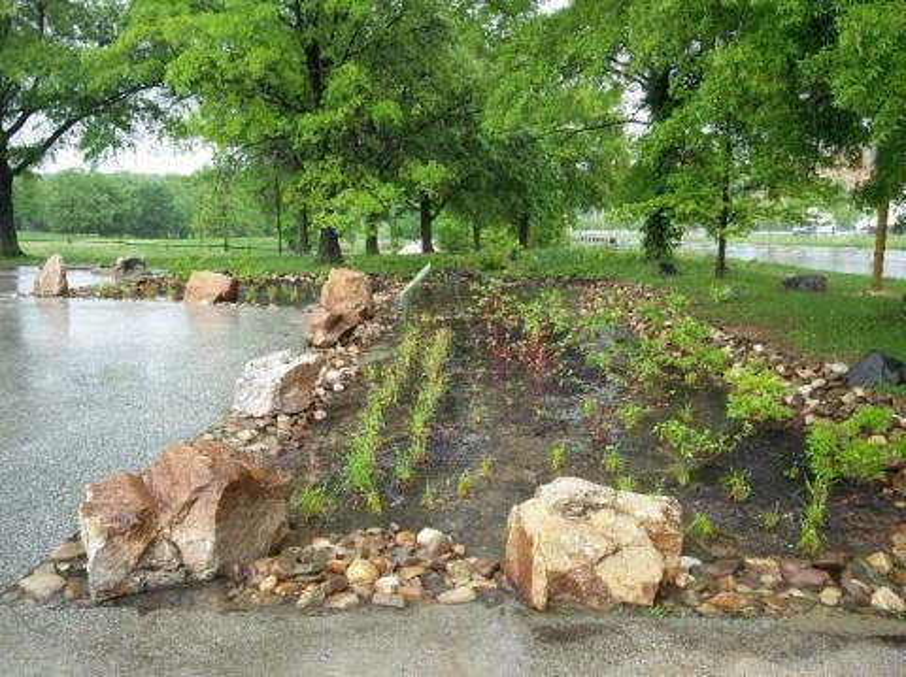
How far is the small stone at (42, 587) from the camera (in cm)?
386.1
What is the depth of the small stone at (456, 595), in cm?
382.4
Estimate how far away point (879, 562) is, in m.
4.215
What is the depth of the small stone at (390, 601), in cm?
377.3
